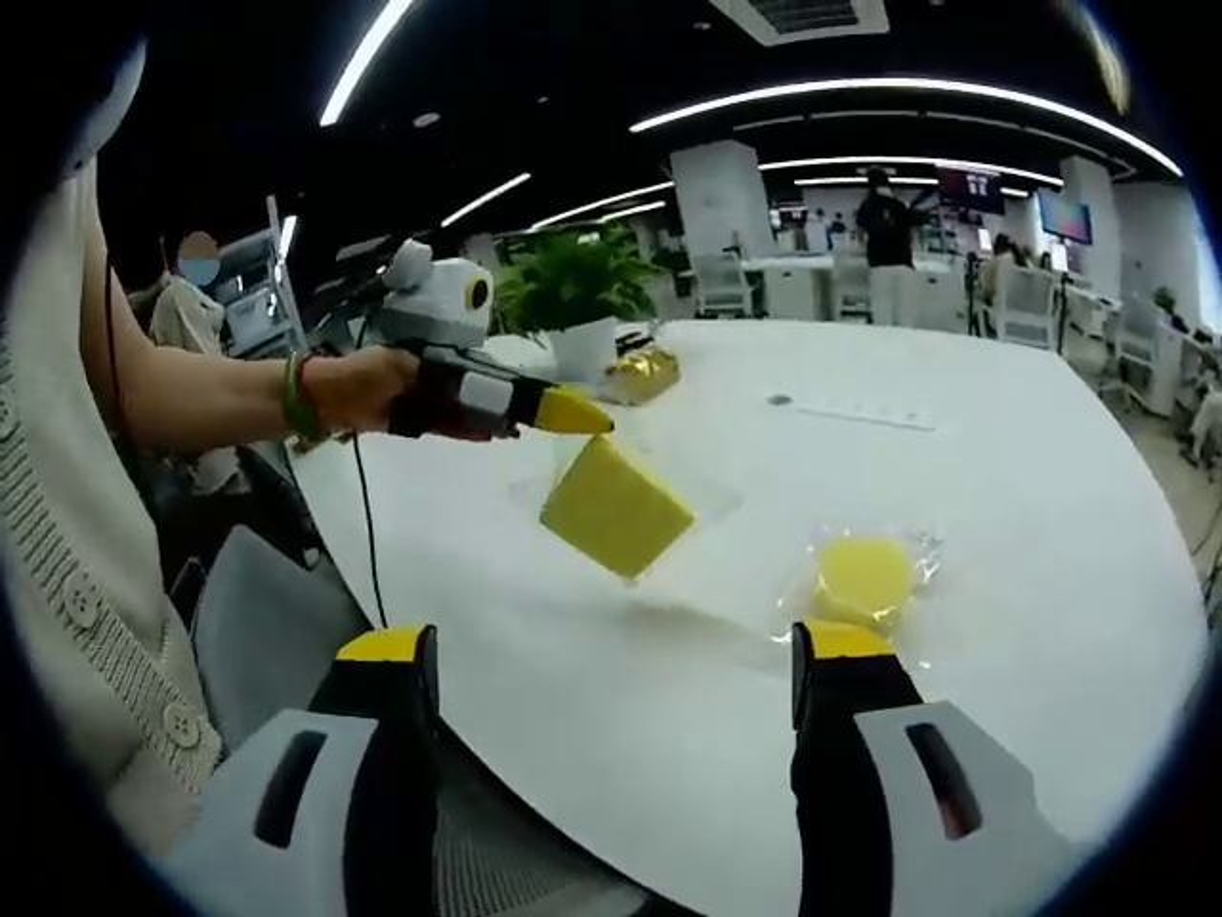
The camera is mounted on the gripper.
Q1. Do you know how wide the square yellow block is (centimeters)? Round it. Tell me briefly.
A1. 8cm wide.

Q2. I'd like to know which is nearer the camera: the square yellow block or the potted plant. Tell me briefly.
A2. The square yellow block is closest.

